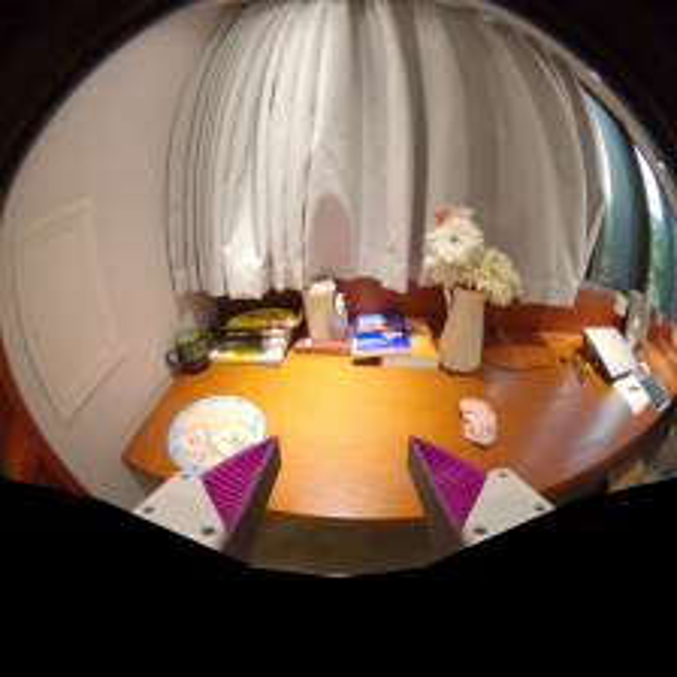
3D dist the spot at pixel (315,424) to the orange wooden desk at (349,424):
6 cm
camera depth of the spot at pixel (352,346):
67 cm
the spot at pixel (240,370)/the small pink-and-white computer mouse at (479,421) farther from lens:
the spot at pixel (240,370)
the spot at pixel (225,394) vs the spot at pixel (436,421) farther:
the spot at pixel (225,394)
